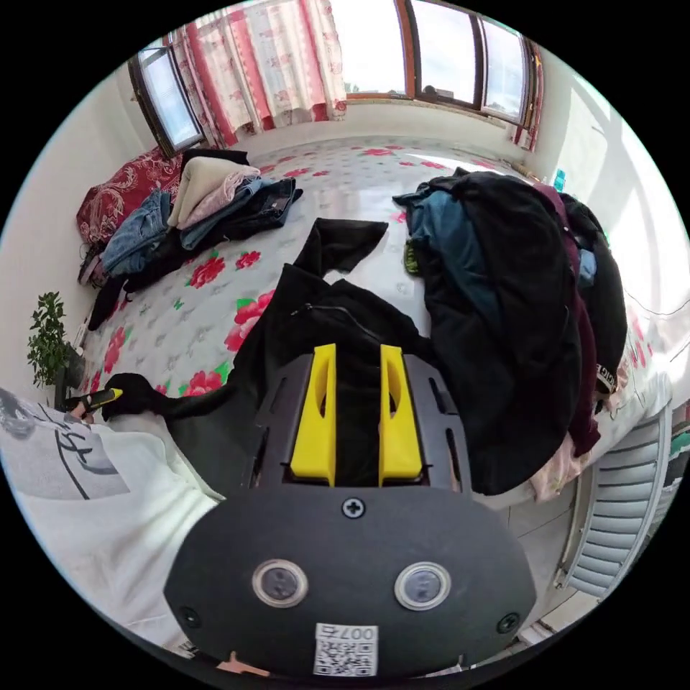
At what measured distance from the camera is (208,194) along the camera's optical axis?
1.777 ft

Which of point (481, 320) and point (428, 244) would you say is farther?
point (428, 244)

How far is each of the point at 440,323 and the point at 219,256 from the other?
2.695 feet

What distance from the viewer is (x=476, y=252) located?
1.197 feet

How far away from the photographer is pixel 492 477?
0.235 meters

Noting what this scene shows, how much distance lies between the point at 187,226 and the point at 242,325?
1.975 feet

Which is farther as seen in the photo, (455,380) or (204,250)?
(204,250)

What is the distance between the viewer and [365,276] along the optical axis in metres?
0.517

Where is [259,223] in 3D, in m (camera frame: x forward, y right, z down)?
(0.635, -0.336, -0.491)

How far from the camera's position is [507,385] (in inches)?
11.36

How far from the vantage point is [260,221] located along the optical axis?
0.633 meters

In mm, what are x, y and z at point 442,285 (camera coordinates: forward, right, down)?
(420, 220, -152)

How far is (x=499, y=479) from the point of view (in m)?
0.228

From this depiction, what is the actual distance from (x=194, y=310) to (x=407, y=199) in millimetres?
882

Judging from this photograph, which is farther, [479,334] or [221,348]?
[221,348]

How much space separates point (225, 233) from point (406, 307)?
77.4 centimetres

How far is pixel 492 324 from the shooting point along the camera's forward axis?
12.71 inches

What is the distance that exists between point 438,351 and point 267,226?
75.1 cm

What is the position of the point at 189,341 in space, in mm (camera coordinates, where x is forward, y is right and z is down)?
(504, -482, -31)

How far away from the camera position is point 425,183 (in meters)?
0.694

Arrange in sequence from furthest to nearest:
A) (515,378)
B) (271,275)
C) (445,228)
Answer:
1. (271,275)
2. (445,228)
3. (515,378)

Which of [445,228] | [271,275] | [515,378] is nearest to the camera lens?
[515,378]

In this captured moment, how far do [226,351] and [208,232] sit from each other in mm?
577
